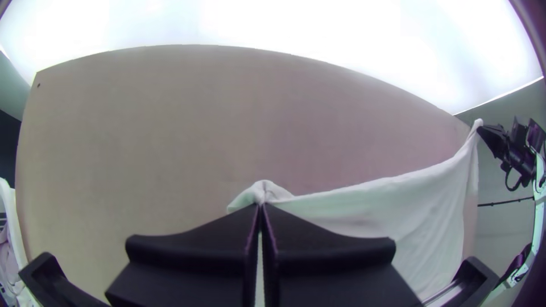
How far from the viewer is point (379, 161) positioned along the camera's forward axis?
0.695ft

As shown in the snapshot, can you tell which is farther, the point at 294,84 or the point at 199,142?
the point at 294,84

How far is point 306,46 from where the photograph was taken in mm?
285

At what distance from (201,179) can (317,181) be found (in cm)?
10.7

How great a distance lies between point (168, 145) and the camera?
152 millimetres

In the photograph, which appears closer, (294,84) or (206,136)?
(206,136)

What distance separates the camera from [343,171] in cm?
19.3

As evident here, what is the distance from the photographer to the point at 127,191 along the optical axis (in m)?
0.136

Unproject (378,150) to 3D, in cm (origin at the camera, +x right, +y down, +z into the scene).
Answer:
(15.0, -0.8, 21.4)

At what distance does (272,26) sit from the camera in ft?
0.872

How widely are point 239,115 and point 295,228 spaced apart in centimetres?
13.0

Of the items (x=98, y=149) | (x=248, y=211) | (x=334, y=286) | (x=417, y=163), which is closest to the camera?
(x=334, y=286)

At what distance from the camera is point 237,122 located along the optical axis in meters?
0.172

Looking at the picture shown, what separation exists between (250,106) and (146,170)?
0.358 feet

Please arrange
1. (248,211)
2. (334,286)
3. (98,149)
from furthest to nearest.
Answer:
(98,149) → (248,211) → (334,286)

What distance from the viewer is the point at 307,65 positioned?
206 mm

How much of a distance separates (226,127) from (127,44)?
26.9 cm

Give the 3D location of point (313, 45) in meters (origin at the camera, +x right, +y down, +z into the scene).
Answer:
(0.092, -0.188, 0.284)

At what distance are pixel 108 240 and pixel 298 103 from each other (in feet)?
0.736

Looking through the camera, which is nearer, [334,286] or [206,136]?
[334,286]

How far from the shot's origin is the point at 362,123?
0.214 m

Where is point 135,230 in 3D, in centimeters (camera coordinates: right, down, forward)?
(-10.4, 6.1, 13.2)

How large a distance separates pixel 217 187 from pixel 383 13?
0.484m
